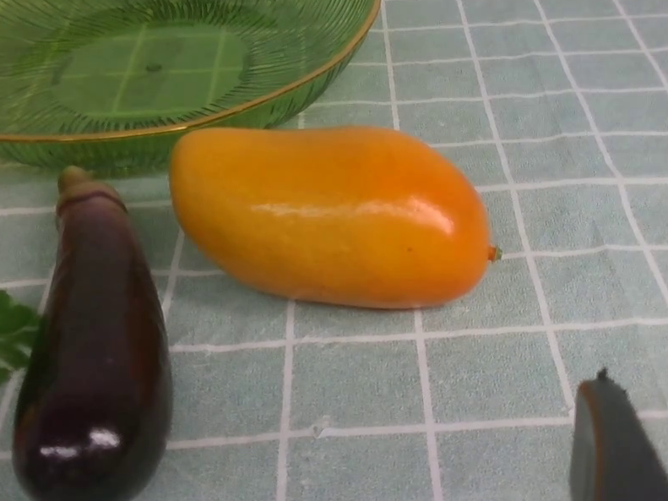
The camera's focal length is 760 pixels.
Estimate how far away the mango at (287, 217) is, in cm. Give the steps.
Actual size ~ 11.0 cm
Edges: (177, 217), (486, 217)
Apparent size = 486 - 177 = 309 px
Distance = focal length * actual size / apparent size = 760 * 11.0 / 309 = 27.1 cm
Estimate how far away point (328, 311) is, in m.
0.290
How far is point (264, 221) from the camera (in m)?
0.258
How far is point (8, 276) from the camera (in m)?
0.308
